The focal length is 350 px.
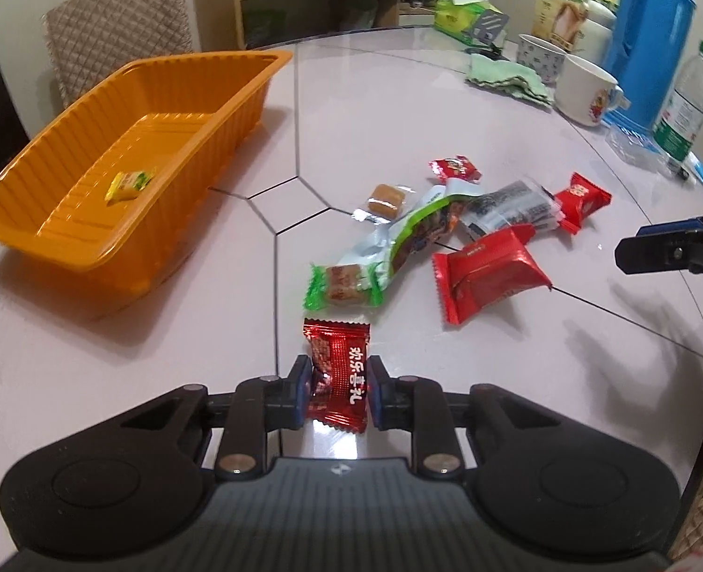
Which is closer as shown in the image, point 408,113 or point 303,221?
point 303,221

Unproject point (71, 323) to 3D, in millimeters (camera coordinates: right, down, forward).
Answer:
(-189, 27, 180)

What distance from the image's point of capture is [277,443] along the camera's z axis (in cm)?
15.4

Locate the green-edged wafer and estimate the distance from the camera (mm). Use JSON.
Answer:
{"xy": [344, 287], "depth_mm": 187}

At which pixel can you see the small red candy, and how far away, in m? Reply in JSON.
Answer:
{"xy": [337, 369], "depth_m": 0.157}

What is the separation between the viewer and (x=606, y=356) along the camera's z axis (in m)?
0.187

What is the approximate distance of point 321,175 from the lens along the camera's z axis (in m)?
0.268

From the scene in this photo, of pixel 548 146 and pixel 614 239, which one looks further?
pixel 548 146

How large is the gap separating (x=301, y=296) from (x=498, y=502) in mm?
168

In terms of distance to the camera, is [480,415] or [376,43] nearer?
[480,415]

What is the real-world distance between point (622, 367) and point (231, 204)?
0.306m

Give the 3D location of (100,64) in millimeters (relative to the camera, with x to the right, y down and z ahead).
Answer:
(-711, -630, 649)

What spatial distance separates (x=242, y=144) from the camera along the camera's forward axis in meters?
0.292

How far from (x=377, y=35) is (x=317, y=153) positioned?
0.437 m

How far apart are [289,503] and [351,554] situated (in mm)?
15

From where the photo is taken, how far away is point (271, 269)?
8.40 inches

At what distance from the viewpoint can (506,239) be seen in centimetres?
17.8

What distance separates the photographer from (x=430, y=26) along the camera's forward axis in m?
0.618

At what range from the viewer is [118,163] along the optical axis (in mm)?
274

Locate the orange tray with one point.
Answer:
[237, 117]
